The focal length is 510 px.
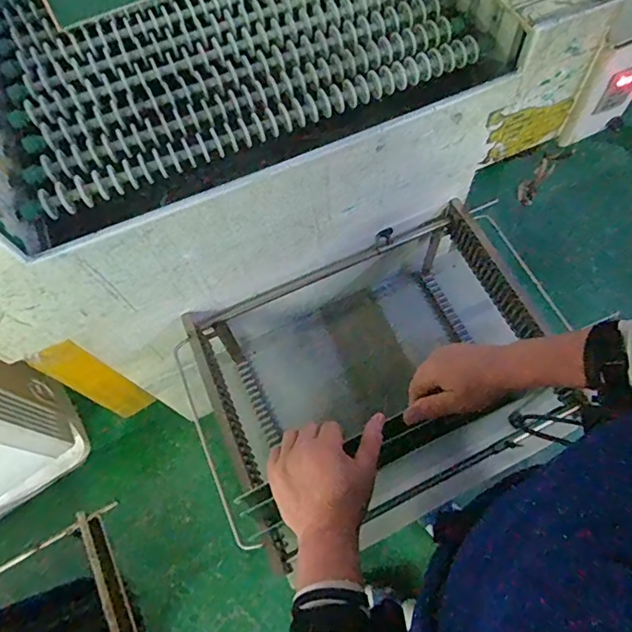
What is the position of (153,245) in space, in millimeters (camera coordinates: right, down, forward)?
(-213, -94, 677)

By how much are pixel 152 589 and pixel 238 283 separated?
1025 millimetres

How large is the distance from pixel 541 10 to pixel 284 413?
825mm

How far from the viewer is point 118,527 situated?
152.2 cm

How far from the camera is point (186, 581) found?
1.441 meters

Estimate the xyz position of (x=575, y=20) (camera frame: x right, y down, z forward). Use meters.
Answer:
(0.351, -0.401, 0.646)

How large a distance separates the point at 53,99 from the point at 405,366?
2.593 feet

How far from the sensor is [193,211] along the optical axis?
65.3 centimetres

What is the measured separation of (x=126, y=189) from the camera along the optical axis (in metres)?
0.679

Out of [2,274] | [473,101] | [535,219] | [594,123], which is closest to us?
[2,274]

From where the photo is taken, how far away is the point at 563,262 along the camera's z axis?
1293 mm

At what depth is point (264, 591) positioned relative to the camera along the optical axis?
1398mm

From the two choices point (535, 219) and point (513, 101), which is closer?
point (513, 101)

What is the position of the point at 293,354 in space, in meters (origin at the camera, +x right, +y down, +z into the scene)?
(-0.047, 0.080, 1.087)

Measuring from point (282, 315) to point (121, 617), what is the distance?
31.39 inches

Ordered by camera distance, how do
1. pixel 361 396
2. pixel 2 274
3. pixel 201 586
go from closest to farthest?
pixel 2 274 < pixel 361 396 < pixel 201 586

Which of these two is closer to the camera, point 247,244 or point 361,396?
point 247,244

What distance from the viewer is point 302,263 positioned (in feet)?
2.973

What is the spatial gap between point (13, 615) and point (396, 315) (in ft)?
4.292

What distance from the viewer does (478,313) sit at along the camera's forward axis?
42.75 inches

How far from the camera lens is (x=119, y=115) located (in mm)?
718

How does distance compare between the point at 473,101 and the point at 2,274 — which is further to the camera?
the point at 473,101

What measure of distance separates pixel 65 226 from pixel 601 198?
1090 mm
